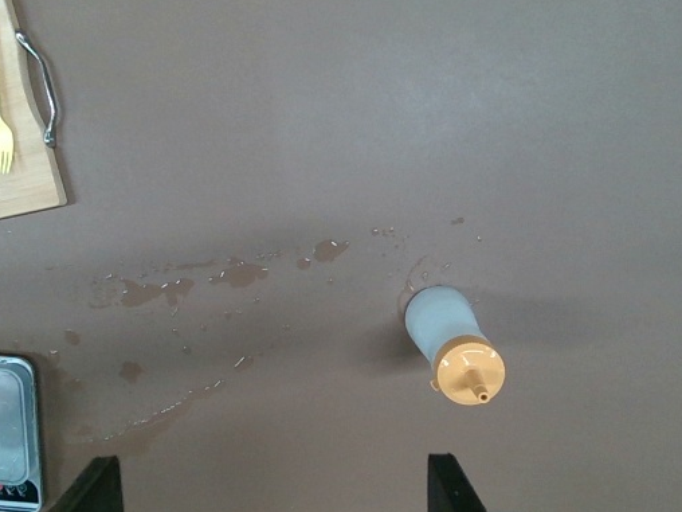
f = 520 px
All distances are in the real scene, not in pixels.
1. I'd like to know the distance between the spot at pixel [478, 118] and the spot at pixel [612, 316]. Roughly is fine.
Approx. 25 centimeters.
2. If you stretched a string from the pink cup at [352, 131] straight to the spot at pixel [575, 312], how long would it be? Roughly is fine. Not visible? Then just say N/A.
N/A
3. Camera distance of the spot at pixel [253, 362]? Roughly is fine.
Approx. 58 centimeters.
